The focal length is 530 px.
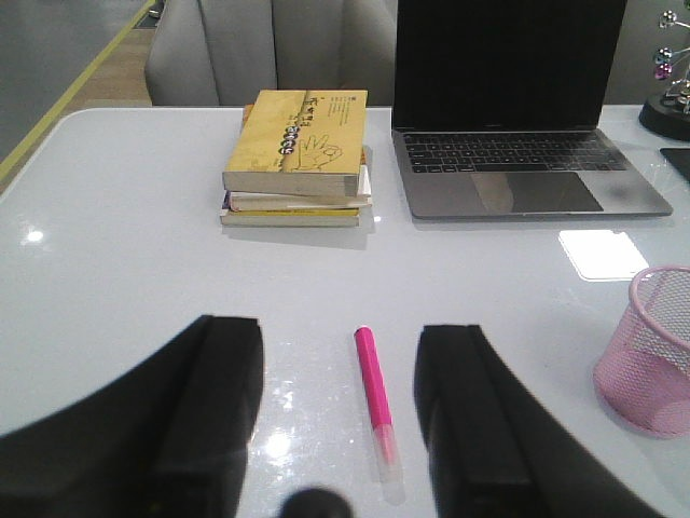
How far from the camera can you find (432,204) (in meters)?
0.614

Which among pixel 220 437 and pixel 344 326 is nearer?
pixel 220 437

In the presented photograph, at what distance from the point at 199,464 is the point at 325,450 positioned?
1.103 feet

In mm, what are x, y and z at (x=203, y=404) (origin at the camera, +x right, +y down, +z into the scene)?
(-23, 27, 85)

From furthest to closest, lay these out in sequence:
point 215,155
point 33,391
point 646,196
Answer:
point 215,155
point 646,196
point 33,391

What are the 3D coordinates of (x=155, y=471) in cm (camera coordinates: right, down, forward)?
(-2.6, 3.2, 7.3)

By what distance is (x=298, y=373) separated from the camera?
1.432 ft

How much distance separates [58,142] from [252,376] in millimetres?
743

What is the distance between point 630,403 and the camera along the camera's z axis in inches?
15.67

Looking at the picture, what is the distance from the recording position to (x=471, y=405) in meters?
0.082

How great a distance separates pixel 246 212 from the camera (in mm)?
584

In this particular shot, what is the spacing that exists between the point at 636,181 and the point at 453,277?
30.6 cm

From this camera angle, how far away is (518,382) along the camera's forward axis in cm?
8.9

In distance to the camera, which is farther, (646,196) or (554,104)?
(554,104)

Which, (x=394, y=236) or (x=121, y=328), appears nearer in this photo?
(x=121, y=328)

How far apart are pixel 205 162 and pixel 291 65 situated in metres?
0.464

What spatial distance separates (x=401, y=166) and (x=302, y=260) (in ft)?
0.688

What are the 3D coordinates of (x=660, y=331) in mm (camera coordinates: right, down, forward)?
(207, 64, 352)

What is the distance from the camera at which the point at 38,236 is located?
56.8 centimetres

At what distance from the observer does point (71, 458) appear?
0.206 feet

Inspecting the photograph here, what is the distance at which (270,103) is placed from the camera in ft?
2.271

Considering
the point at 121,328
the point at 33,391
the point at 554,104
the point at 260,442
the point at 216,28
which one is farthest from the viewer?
the point at 216,28
